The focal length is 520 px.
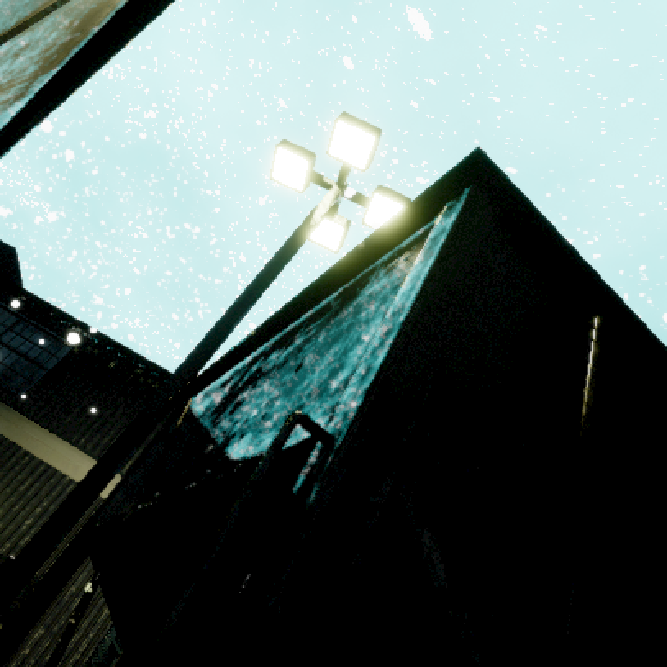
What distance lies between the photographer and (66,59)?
213 centimetres

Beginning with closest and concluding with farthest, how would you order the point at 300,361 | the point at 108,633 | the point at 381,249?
1. the point at 300,361
2. the point at 381,249
3. the point at 108,633

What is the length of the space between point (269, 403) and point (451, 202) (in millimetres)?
965

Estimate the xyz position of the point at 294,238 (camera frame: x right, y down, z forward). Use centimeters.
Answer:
(-58, -138, 756)

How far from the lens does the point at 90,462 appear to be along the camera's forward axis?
9.48 m

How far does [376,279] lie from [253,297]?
4.87m

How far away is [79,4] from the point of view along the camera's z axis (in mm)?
1559

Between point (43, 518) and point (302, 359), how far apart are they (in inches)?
348

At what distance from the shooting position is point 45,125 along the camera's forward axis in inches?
179

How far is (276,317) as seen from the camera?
2751 mm

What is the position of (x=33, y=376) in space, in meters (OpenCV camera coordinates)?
(-6.09, 0.87, 10.34)

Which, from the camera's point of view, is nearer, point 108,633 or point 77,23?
point 77,23

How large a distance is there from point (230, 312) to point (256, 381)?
4225 mm

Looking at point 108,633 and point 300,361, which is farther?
point 108,633

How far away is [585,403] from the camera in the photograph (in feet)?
5.53

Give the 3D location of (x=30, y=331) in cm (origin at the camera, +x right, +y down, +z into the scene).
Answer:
(-651, -3, 1091)

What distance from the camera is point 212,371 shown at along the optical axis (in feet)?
11.2

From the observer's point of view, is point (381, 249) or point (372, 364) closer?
point (372, 364)

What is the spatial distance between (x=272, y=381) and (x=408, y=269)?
74cm

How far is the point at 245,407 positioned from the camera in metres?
2.16

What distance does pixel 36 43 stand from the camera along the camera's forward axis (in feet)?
5.45

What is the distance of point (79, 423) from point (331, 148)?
272 inches

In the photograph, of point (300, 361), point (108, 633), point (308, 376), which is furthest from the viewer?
point (108, 633)
